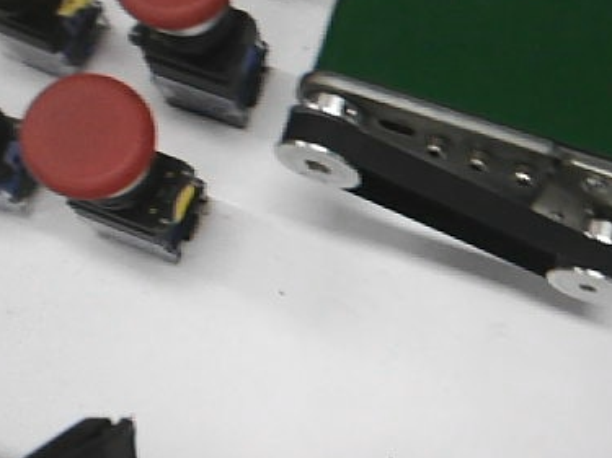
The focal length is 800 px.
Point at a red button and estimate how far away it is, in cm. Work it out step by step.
Position in the image: (88, 129)
Edge pixels: (29, 107), (147, 166)
Span in pixels = sqrt((147 - 29)^2 + (166 - 107)^2) = 132 px
Physical span ≈ 3.8 cm
Depth = focal length * physical span / span in pixels = 800 * 3.8 / 132 = 23.0 cm
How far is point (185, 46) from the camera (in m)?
0.263
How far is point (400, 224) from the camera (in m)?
0.306
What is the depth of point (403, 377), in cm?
29.2
